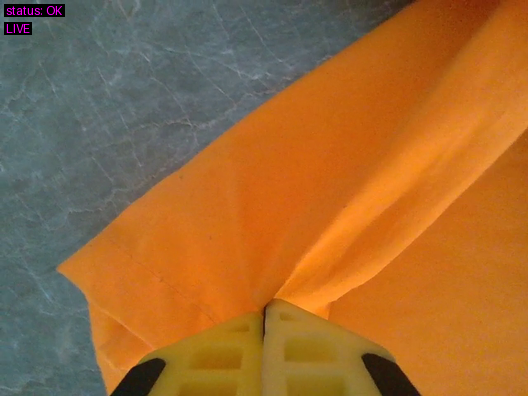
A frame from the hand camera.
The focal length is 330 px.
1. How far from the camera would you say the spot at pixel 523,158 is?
9.9 centimetres.
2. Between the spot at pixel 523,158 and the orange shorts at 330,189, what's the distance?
5.9 centimetres.
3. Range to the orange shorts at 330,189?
11.4 centimetres.
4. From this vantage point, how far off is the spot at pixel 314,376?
5.8 centimetres.
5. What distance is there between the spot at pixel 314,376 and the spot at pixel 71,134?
13.0 centimetres.
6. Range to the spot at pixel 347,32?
10.2 centimetres.
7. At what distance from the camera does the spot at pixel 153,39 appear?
11.6 centimetres.
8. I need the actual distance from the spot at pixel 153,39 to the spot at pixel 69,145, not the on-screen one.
5.7 centimetres.
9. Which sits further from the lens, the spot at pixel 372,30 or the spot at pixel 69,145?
The spot at pixel 69,145.
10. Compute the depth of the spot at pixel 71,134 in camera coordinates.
13.4 centimetres.
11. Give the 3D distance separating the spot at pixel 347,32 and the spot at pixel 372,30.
0.8 centimetres.
